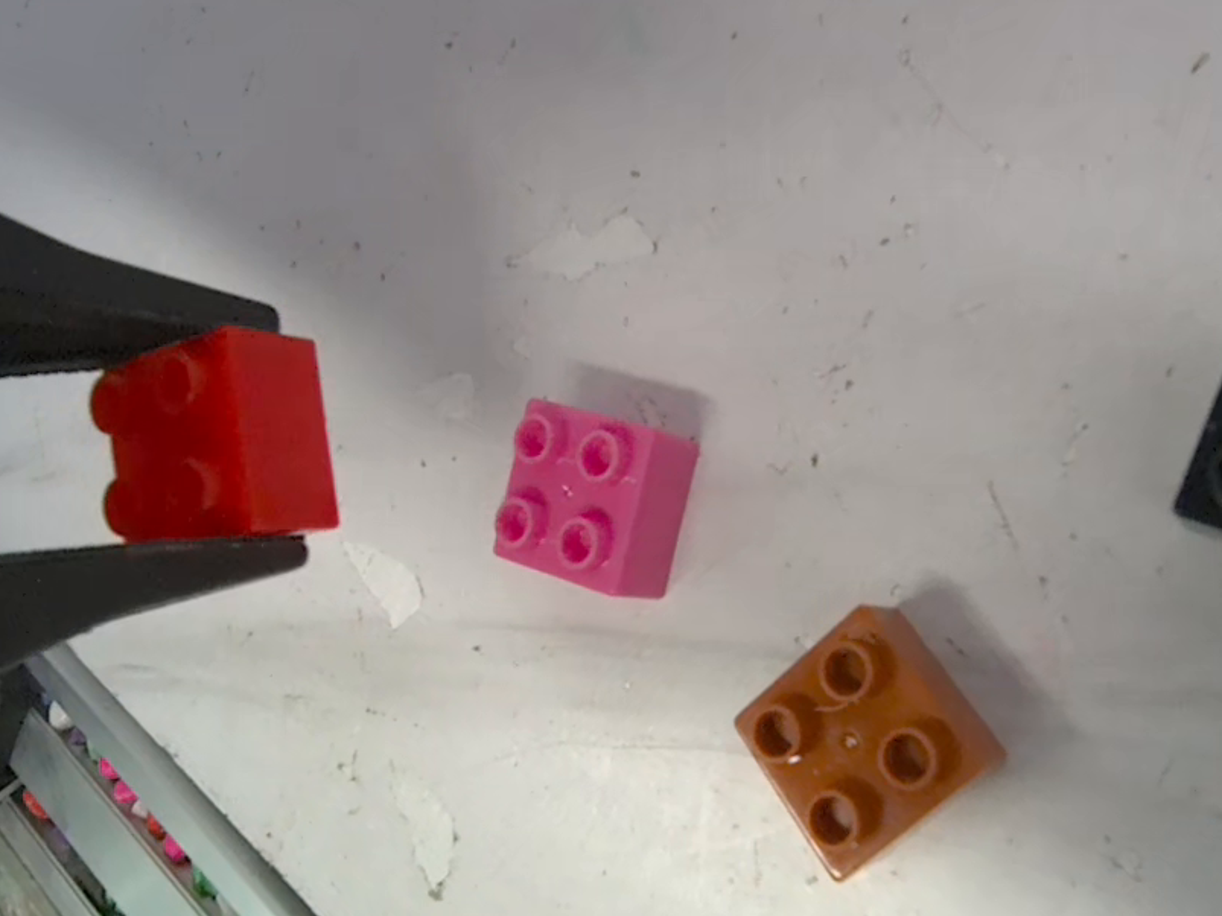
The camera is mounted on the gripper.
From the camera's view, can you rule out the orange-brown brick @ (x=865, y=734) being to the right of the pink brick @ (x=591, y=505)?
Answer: No.
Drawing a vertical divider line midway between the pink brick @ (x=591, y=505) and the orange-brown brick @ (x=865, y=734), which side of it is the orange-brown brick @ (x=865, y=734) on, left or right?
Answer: Right.
